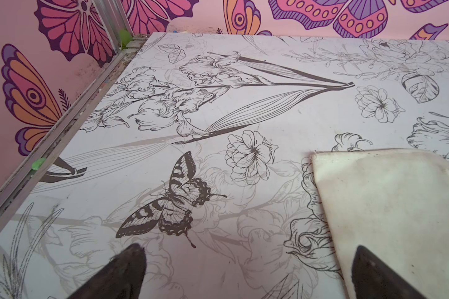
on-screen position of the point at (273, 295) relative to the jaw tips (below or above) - below
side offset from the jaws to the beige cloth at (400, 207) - 0.125 meters right
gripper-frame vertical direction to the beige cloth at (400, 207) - down
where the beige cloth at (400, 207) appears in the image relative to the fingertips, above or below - above
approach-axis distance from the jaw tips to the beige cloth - 0.067 meters
